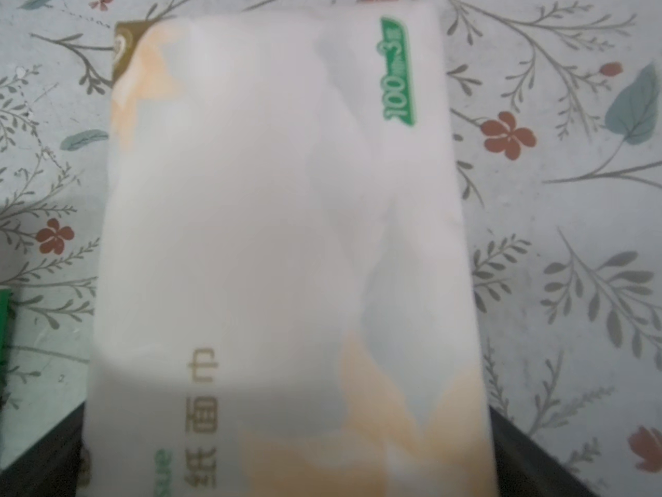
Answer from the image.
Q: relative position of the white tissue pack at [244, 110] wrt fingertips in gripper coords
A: 10 mm left / 71 mm up / 24 mm forward.
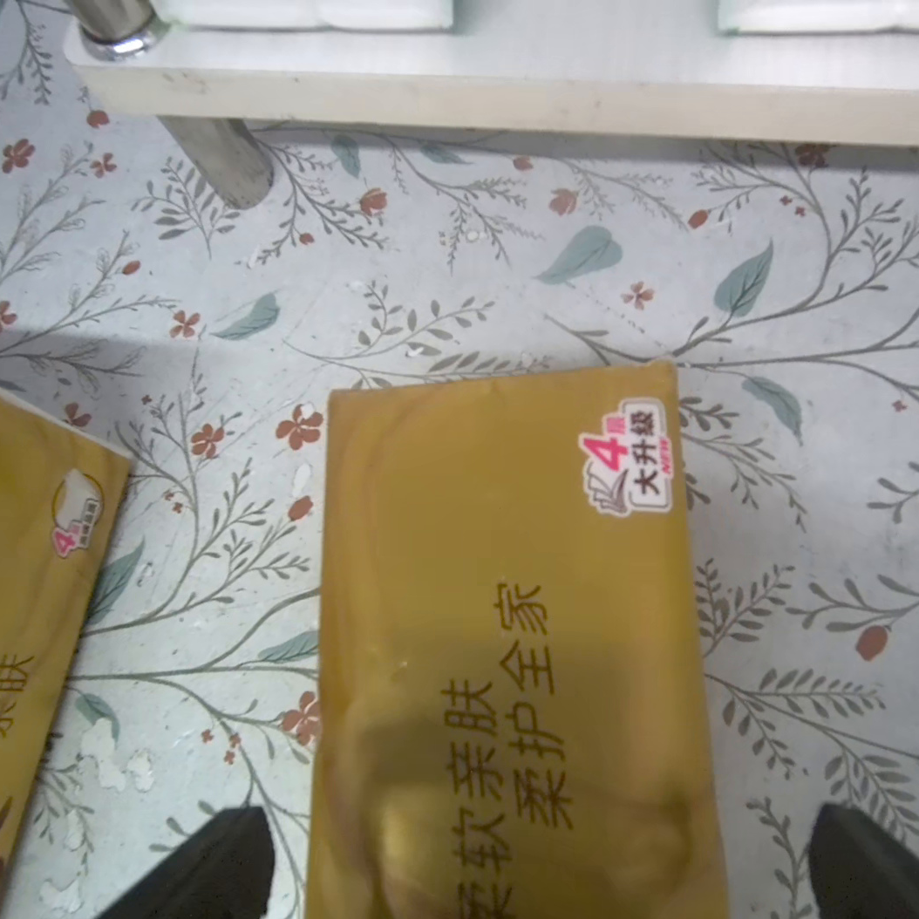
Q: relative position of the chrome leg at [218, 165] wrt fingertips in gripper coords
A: 128 mm left / 99 mm up / 197 mm forward.
